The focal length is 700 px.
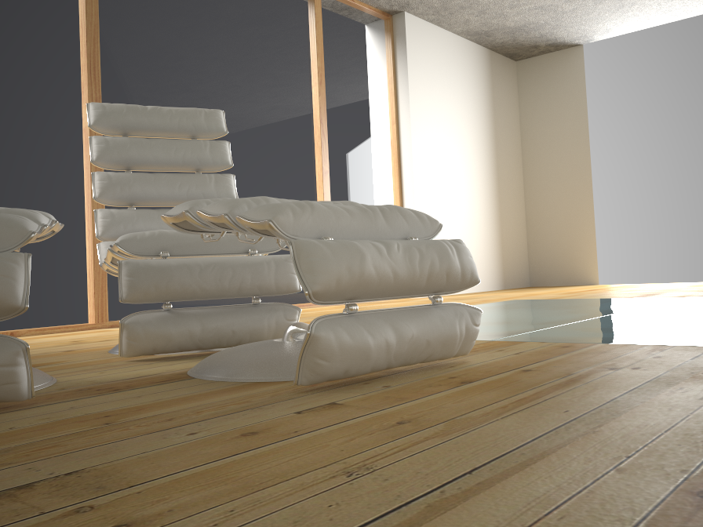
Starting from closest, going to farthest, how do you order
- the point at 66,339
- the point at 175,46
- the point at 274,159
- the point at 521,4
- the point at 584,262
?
1. the point at 66,339
2. the point at 175,46
3. the point at 274,159
4. the point at 521,4
5. the point at 584,262

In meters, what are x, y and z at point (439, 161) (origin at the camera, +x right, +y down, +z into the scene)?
(0.79, -0.91, 6.20)

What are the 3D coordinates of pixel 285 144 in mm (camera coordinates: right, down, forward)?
(-469, -842, 4894)

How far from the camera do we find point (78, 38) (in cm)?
370

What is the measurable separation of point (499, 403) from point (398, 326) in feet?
1.21

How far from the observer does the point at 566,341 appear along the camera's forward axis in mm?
2044

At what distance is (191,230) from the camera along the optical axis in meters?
1.77

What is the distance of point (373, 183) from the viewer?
567 centimetres

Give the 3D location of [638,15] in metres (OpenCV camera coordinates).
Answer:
(2.60, -2.26, 6.28)

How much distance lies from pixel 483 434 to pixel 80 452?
553 mm

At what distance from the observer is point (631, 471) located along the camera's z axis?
2.49ft

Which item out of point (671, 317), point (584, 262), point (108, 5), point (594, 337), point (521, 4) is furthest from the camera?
point (584, 262)

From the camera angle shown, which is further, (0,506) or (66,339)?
(66,339)

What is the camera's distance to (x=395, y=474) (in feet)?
2.59

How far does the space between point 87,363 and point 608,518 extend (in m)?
1.76

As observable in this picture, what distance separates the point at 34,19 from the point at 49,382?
8.47 ft

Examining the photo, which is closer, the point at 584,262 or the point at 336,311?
the point at 336,311

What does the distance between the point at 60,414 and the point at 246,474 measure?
599 mm

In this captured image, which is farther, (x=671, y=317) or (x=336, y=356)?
(x=671, y=317)

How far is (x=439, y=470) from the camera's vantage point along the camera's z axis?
2.62 ft

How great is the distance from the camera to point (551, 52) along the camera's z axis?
23.8 ft

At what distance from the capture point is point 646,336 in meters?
2.07

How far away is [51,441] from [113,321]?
287 cm
